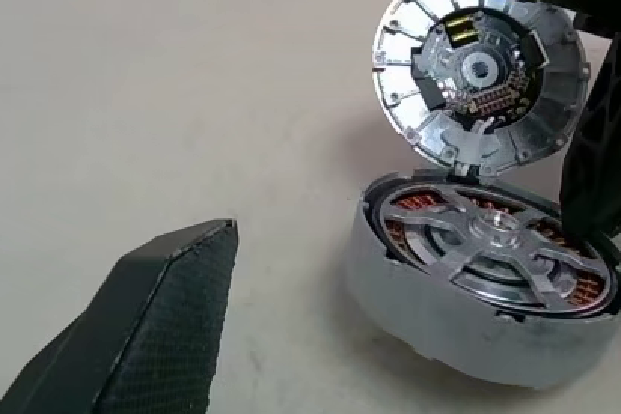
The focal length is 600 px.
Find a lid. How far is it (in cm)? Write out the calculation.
Position in the image: (480, 70)
Edges: (381, 103), (577, 37)
Size in the image = √((577 − 381)² + (103 − 37)²) = 207 px
Actual size ≈ 7.4 cm
Distance from the camera = focal length × actual size ÷ size in the image = 600 × 7.4 ÷ 207 = 21.4 cm
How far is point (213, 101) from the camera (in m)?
0.32
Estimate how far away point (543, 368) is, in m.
0.16
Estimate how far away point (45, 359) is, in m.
0.06
